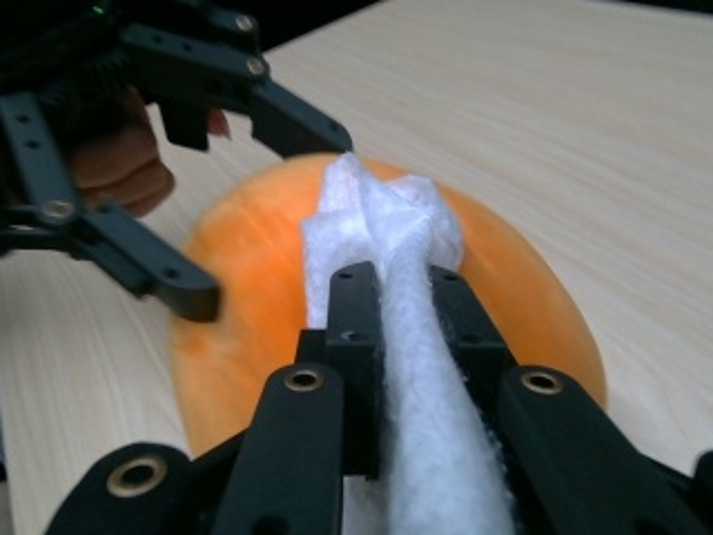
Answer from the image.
range delta pixel (114, 335) minus the white wipe @ (386, 224): 6.5 inches
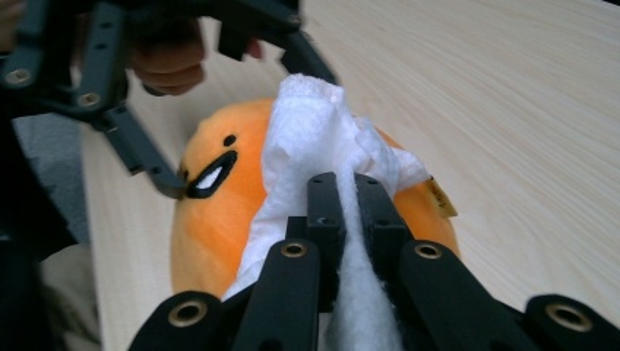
range delta pixel (82, 244) minus the white wipe @ (315, 132): 8.5 inches
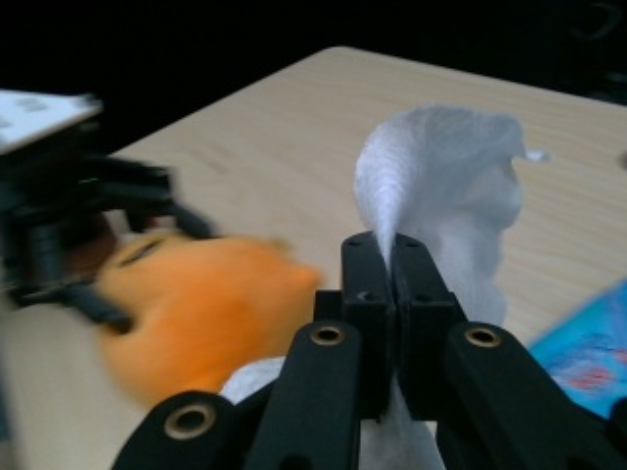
range delta pixel (267, 261) minus pixel (379, 226): 5.6 inches
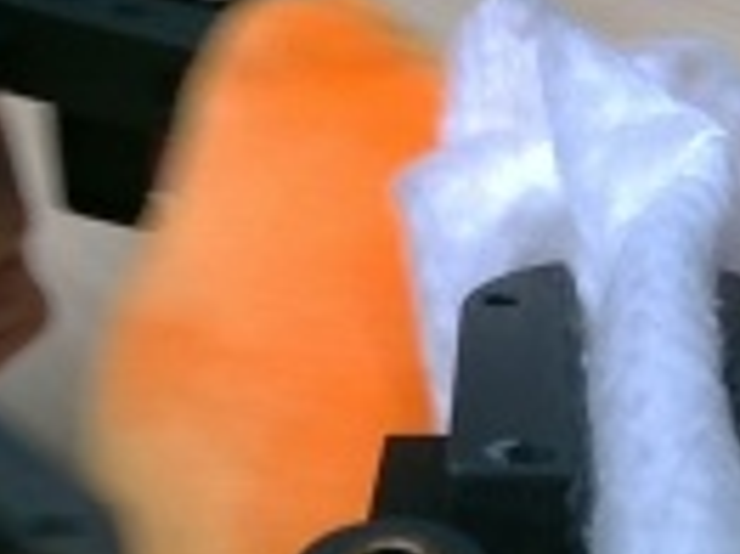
range delta the plush toy @ (273, 245) minus the wipe @ (618, 166): 0.9 inches
